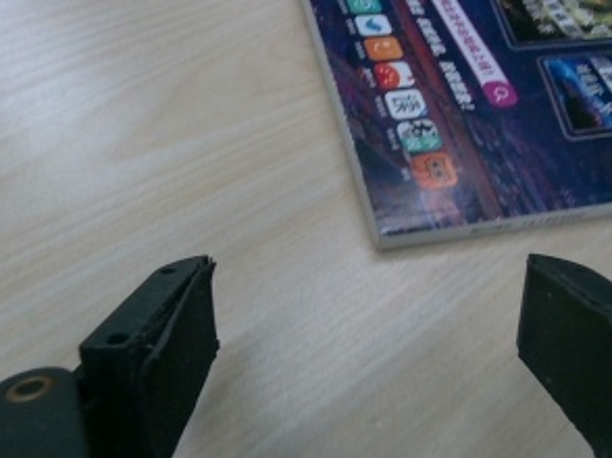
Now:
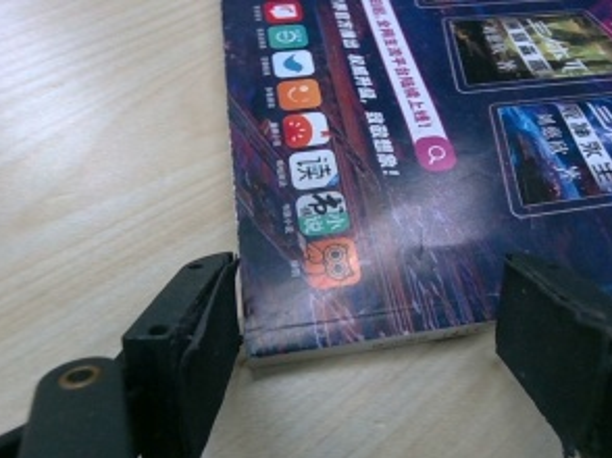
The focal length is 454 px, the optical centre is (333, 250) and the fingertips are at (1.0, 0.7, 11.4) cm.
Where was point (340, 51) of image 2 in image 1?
[409, 16]
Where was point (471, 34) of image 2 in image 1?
[514, 3]
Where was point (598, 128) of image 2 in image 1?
out of view
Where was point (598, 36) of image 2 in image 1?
out of view
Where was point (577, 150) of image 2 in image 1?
[610, 92]
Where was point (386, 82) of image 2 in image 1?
[451, 40]
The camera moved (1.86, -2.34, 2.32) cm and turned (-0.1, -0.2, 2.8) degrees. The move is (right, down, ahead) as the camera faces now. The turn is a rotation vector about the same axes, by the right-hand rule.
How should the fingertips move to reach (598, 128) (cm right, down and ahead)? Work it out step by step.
Same point in image 1: out of view, so can't triangulate
Depth by eye ~ 13.3 cm
Right of the camera = (x - centre x) * depth / focal length = (598 - 333) * 13.3 / 454 = 7.8 cm
Down from the camera = (y - centre y) * depth / focal length = (128 - 250) * 13.3 / 454 = -3.6 cm
From the fingertips = (right, down, depth) - fingertips = (7.8, -3.6, 13.3) - (1.0, 0.7, 11.4) = (6.8, -4.3, 1.9) cm
Between the fingers? no
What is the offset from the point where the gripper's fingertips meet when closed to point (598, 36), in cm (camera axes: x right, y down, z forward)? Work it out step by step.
Same point in image 1: out of view, so can't triangulate
Depth by eye ~ 16.3 cm
Right of the camera = (x - centre x) * depth / focal length = (598 - 333) * 16.3 / 454 = 9.5 cm
Down from the camera = (y - centre y) * depth / focal length = (36 - 250) * 16.3 / 454 = -7.7 cm
From the fingertips = (right, down, depth) - fingertips = (9.5, -7.7, 16.3) - (1.0, 0.7, 11.4) = (8.5, -8.4, 4.9) cm
Between the fingers? no
